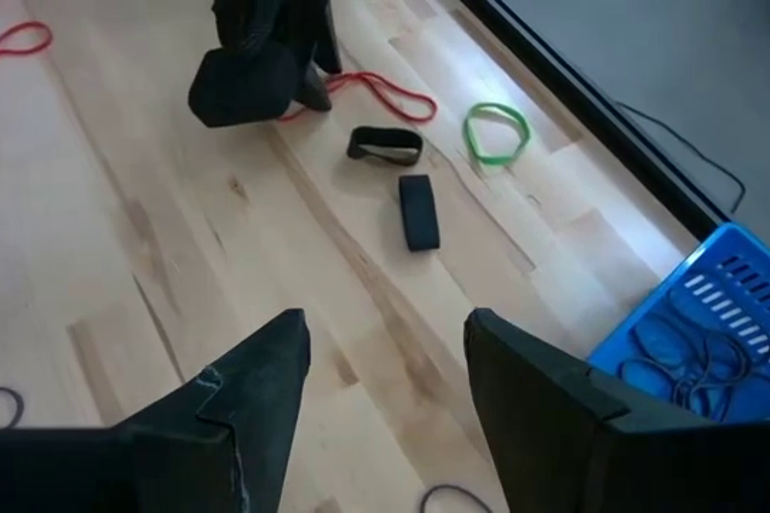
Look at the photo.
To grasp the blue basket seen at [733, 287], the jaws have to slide right.
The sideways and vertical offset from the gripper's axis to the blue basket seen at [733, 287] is 23.2 centimeters to the right and 6.7 centimeters down.
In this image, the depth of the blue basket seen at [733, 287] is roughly 29.1 centimeters.
